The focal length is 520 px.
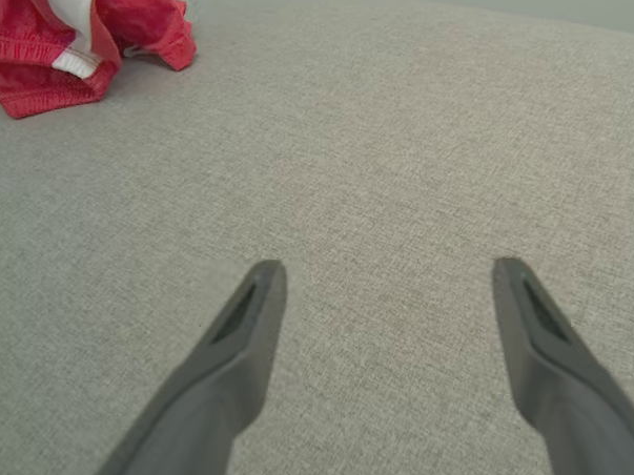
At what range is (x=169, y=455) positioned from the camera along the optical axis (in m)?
0.07

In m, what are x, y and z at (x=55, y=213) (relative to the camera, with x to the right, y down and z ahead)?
(-0.147, -0.013, 0.307)

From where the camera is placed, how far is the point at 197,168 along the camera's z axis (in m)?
0.31

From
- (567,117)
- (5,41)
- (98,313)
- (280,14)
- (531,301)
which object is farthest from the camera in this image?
(280,14)

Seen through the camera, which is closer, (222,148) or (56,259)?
(56,259)

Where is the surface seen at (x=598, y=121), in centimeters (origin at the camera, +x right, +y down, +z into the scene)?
(15.7, -6.5, 27.5)

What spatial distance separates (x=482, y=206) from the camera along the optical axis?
24.3 cm

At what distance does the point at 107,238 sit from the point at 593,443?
0.26 metres

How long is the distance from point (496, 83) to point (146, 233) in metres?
0.23

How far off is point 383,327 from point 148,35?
0.30 m

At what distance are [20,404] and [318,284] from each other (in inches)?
5.46

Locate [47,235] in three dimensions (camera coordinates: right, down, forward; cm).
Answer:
(-14.6, -0.1, 29.6)

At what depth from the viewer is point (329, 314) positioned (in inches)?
8.68

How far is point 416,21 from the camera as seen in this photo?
42.3cm

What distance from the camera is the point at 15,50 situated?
369 mm

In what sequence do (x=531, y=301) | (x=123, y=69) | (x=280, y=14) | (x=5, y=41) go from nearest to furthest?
1. (x=531, y=301)
2. (x=5, y=41)
3. (x=123, y=69)
4. (x=280, y=14)

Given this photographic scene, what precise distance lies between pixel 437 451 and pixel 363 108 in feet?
0.70

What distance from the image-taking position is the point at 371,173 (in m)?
0.28

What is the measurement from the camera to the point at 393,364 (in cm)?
19.9

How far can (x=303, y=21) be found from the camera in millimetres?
449

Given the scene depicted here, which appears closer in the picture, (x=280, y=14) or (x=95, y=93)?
(x=95, y=93)

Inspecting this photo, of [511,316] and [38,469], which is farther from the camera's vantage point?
[38,469]

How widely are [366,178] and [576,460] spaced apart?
0.703 feet
